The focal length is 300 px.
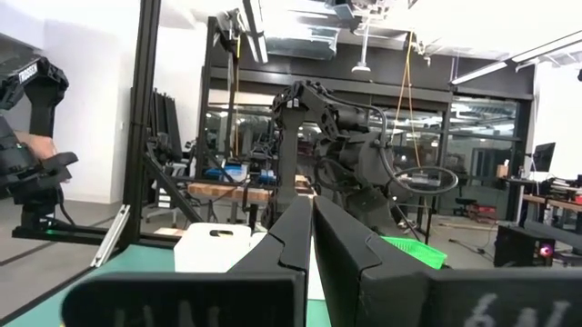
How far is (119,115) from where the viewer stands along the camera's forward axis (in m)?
3.660

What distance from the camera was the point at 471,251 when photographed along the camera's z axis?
3.527 meters

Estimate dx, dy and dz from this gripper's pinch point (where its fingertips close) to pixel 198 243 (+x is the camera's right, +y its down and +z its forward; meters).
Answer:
(-0.210, 0.165, 0.539)

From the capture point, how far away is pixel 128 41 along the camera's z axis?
3.631 metres

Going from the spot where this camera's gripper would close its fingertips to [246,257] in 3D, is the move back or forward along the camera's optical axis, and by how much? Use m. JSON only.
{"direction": "back", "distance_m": 0.045}

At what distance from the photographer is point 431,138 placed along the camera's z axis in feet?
15.714

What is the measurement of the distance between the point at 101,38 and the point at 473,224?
590.4 cm

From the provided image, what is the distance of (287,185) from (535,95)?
581.6 cm

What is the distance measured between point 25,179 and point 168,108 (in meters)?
3.422

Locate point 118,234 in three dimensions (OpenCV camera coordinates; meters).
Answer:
(-0.393, 0.171, 0.675)

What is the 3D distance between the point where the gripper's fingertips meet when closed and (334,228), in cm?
2.9

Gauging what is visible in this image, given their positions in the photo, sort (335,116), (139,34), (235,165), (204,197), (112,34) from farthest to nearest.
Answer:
1. (112,34)
2. (235,165)
3. (204,197)
4. (139,34)
5. (335,116)

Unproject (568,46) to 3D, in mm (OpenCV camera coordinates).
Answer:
(3810, -1550, 3990)

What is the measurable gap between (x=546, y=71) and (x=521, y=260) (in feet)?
11.122

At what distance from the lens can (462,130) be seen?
4.776m

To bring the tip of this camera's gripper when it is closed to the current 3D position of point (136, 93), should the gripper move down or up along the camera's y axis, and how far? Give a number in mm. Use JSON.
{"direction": "up", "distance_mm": 178}

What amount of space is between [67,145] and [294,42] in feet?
10.894

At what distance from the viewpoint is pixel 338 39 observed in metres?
4.682

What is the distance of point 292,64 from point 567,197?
388.4 centimetres

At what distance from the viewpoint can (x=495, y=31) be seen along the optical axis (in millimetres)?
3905

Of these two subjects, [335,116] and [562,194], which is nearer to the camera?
[335,116]

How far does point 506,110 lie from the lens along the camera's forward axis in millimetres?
4784

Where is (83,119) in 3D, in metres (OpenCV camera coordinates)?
(-2.562, -0.509, 3.632)

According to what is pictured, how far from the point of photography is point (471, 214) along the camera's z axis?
4772mm

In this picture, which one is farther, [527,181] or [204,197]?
[527,181]

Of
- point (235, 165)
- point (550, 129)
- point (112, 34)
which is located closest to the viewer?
point (235, 165)

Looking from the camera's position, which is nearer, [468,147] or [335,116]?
[335,116]
